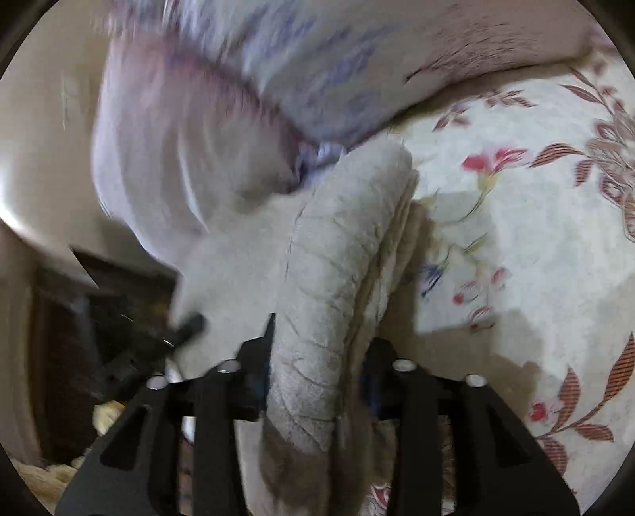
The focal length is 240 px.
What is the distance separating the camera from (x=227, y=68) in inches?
7.03

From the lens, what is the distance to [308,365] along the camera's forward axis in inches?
2.98

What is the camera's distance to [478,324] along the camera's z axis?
0.374ft

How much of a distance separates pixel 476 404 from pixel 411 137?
194 mm

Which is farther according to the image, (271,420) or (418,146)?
(418,146)

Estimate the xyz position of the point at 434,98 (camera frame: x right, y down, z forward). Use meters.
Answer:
(0.106, -0.144, 0.161)

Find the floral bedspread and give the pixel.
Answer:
[535, 237]

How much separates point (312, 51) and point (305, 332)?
0.212m

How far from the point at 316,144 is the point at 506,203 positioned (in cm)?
20.0

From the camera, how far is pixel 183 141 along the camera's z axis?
246 millimetres

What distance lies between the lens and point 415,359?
0.451 feet

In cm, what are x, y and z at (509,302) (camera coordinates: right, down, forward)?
(10.7, 2.3, 10.2)

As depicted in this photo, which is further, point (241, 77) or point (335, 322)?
point (241, 77)

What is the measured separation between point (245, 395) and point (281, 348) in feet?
0.071

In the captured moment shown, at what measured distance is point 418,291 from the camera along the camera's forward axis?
0.148m

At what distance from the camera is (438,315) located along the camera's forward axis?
0.134 m

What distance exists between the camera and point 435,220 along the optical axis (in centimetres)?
14.9
